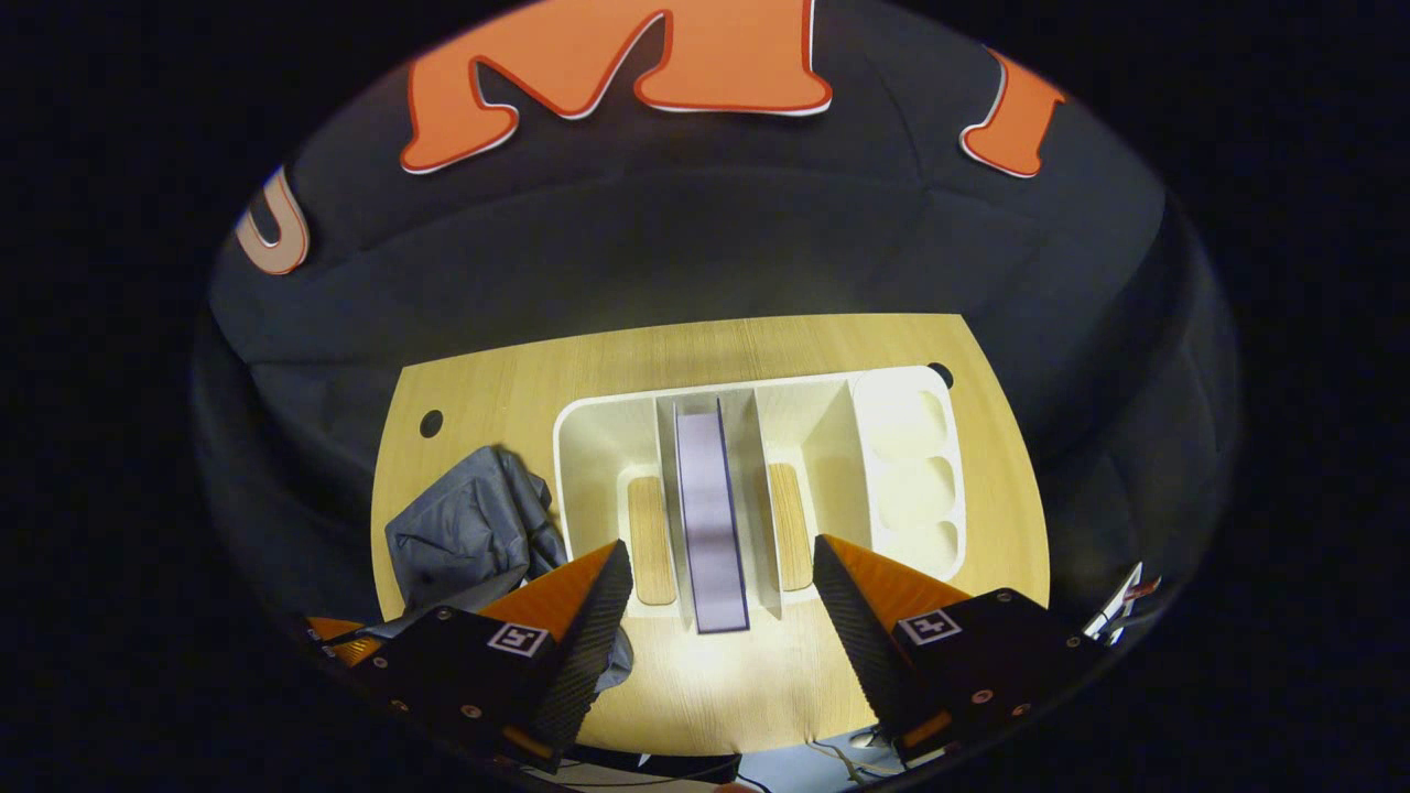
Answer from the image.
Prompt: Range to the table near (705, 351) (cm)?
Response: 52.5

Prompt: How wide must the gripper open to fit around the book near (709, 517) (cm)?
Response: 3.1

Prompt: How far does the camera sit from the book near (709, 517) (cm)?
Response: 19.2

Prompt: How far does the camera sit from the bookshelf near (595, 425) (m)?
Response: 0.313

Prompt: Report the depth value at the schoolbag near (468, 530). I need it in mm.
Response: 339

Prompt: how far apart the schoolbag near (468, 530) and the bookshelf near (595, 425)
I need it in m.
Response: 0.248

